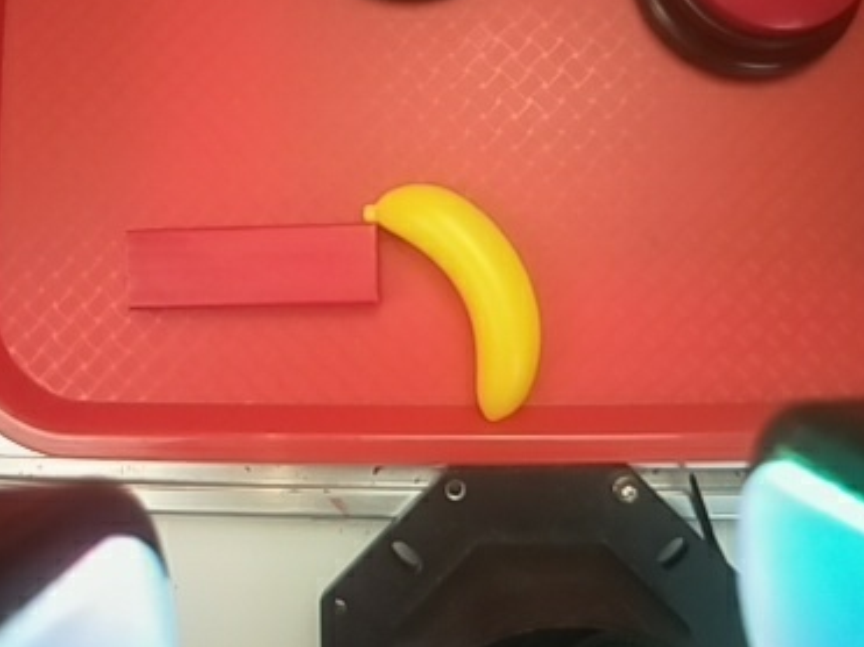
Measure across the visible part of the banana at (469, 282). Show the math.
Actual size ≈ 8.3 cm
Edge pixels: (412, 186), (532, 388)
Size in pixels = √((532 − 412)² + (388 − 186)²) = 235 px
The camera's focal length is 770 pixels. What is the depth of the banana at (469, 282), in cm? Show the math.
Distance from the camera = focal length × actual size / size in pixels = 770 × 8.3 / 235 = 27.2 cm
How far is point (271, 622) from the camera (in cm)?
30.0
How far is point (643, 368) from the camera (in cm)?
28.2
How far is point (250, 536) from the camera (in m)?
0.301
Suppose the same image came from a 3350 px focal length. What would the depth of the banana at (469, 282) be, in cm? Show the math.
Distance from the camera = focal length × actual size / size in pixels = 3350 × 8.3 / 235 = 118.3 cm
